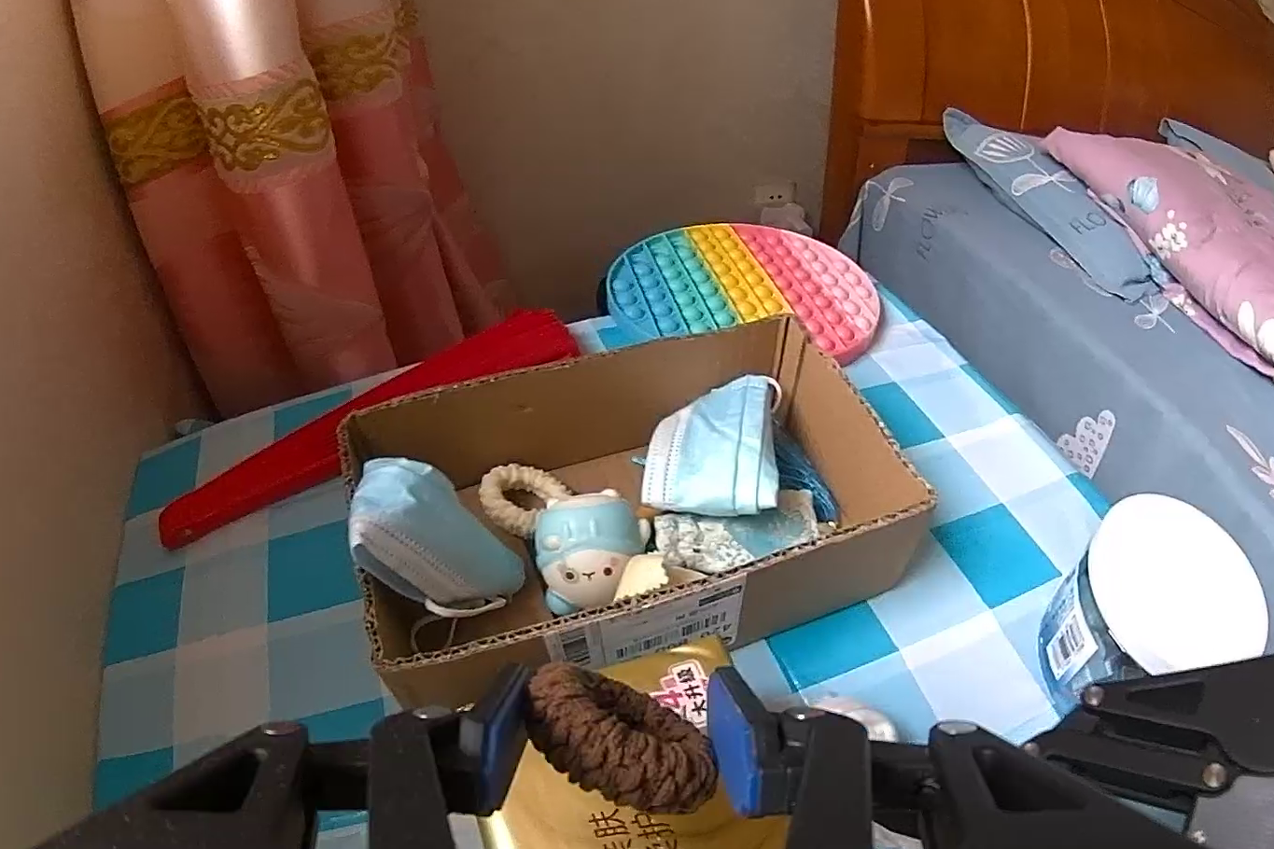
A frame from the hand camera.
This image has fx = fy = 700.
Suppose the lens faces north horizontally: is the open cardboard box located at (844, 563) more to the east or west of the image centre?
east
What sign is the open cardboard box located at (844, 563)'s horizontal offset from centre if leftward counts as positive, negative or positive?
negative
